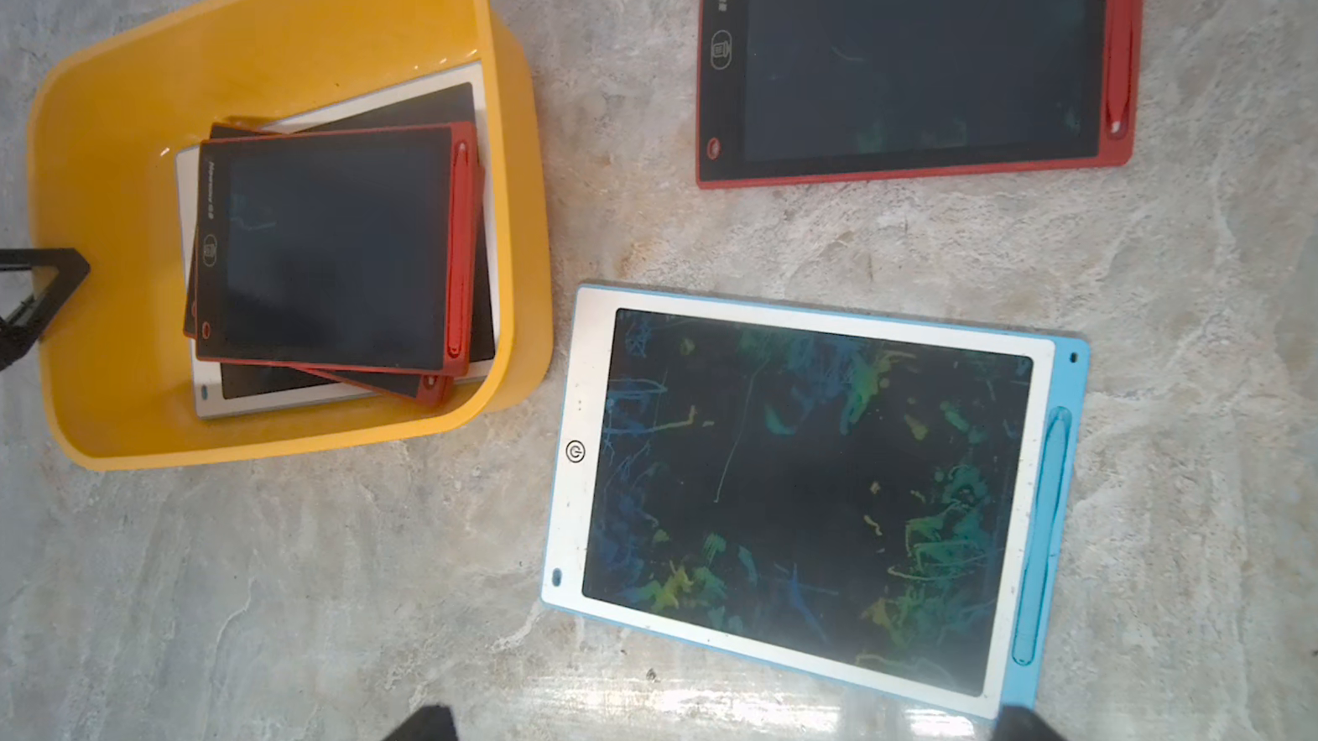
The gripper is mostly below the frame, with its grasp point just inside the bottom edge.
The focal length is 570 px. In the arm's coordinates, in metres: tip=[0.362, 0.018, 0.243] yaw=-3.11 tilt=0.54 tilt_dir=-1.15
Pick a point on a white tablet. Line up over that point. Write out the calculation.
White tablet: at (795, 483)
Going straight down, the gripper lands at: (827, 526)
Error right in the picture ≈ -0.017 m
Error up in the picture ≈ 0.022 m
Picture right, in the arm's axes = (cos(yaw), sin(yaw)) = (cos(-3.11), sin(-3.11)) = (-1.000, -0.032)
Picture up, in the arm's axes = (-sin(yaw), cos(yaw)) = (0.032, -1.000)
Move = error right × picture right + error up × picture up = -0.017 × (-1.000, -0.032) + 0.022 × (0.032, -1.000) = (0.018, -0.021) m
Goal = tip + move = (0.362, 0.018) + (0.018, -0.021) = (0.380, -0.003) m
Length of the move = √(0.018² + (-0.021)²) = 0.028 m
Lined up already (within 0.02 m)? 0.028 ≥ 0.02, so no
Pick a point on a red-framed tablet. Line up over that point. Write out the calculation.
Red-framed tablet: at (913, 43)
Going straight down, the gripper lands at: (827, 526)
Error right in the picture ≈ 0.046 m
Error up in the picture ≈ 0.240 m
Picture right, in the arm's axes = (cos(yaw), sin(yaw)) = (cos(-3.11), sin(-3.11)) = (-1.000, -0.032)
Picture up, in the arm's axes = (-sin(yaw), cos(yaw)) = (0.032, -1.000)
Move = error right × picture right + error up × picture up = 0.046 × (-1.000, -0.032) + 0.240 × (0.032, -1.000) = (-0.038, -0.241) m
Goal = tip + move = (0.362, 0.018) + (-0.038, -0.241) = (0.324, -0.223) m
Length of the move = √((-0.038)² + (-0.241)²) = 0.244 m
Lined up already (within 0.02 m)? 0.244 ≥ 0.02, so no
